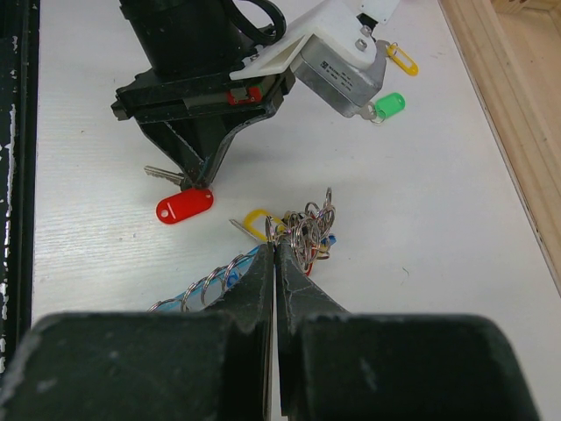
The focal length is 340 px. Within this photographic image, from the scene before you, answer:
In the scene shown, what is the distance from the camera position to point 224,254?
11.13 inches

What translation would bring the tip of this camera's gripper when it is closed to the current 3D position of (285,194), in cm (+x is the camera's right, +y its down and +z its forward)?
(0.6, -3.3, 16.7)

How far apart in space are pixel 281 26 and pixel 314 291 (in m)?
0.135

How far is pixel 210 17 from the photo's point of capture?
0.556 ft

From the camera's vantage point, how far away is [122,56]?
0.318m

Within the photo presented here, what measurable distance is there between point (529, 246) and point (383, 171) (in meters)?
0.191

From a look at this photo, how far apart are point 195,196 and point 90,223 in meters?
0.082

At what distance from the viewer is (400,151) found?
1.223 ft

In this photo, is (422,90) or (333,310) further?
(422,90)

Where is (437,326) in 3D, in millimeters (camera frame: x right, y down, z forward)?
(15, 11, 33)

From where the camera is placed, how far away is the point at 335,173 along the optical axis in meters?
0.340

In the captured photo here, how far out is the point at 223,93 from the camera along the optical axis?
0.181 metres

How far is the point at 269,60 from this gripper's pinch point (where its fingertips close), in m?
0.089

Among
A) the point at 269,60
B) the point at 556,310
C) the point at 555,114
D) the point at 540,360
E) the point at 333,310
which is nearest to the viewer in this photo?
the point at 333,310

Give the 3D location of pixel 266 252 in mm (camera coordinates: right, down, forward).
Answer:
(-5, 16, 132)

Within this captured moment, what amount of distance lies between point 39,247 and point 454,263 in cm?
36.6

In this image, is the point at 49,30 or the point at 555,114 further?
the point at 555,114

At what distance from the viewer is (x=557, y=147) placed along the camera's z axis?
36.6 centimetres

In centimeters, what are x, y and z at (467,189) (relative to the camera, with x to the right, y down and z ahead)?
(21.1, -2.5, 38.2)

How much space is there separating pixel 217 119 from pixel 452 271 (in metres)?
0.273

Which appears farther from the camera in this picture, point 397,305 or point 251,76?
point 397,305

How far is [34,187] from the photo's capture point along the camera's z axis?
0.854ft

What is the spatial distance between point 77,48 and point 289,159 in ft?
0.715

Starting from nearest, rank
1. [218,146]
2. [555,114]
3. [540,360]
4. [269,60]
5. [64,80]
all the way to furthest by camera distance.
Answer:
[269,60]
[218,146]
[64,80]
[540,360]
[555,114]

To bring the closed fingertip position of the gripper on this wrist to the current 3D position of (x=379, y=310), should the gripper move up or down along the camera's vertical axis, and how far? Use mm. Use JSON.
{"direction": "down", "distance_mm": 71}

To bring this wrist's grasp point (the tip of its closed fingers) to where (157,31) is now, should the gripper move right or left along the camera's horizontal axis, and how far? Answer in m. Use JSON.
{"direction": "left", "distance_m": 0.060}

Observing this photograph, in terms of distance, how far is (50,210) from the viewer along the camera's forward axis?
25.8cm
